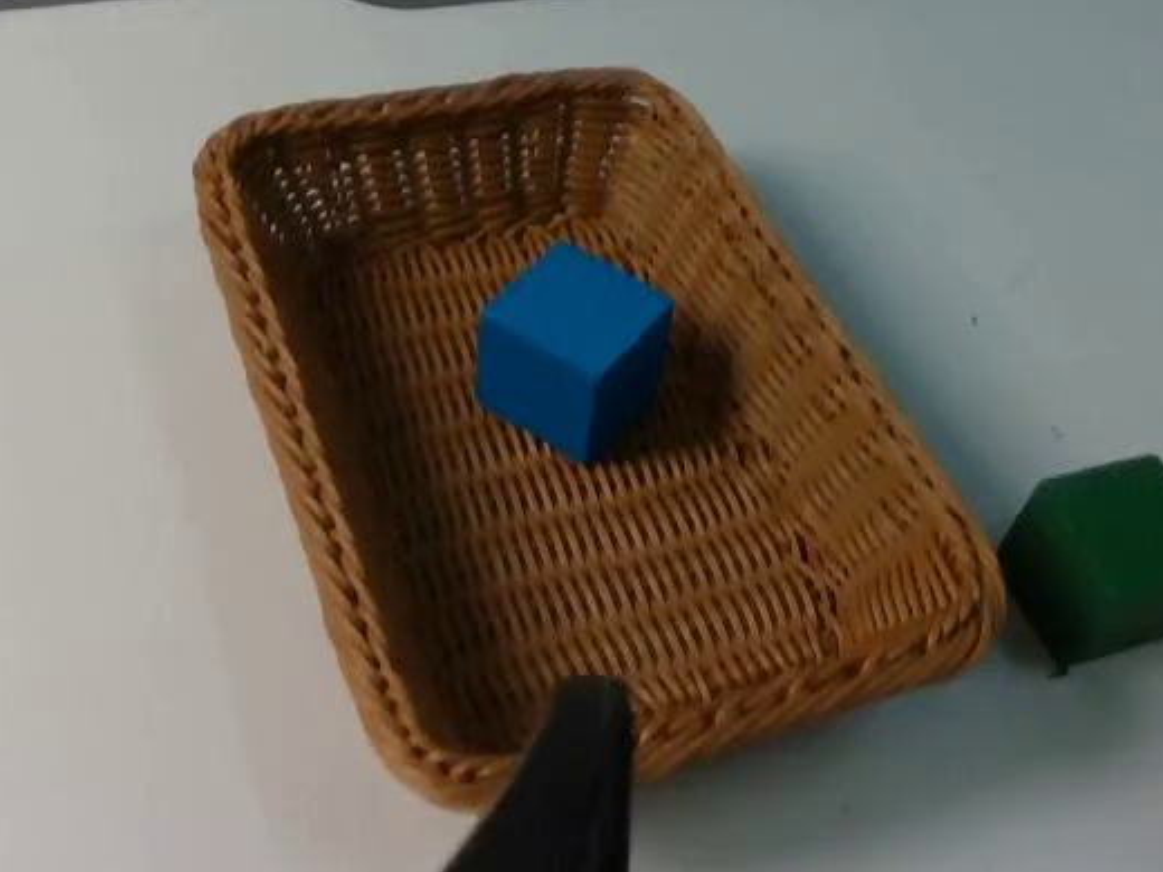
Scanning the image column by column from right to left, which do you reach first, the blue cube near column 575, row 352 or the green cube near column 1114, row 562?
The green cube
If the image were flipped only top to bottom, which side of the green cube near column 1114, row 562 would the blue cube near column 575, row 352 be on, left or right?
Left
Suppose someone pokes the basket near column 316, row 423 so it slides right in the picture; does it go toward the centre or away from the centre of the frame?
Toward the centre
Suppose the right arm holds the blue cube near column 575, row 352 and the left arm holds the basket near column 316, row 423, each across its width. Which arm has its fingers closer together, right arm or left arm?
Right arm
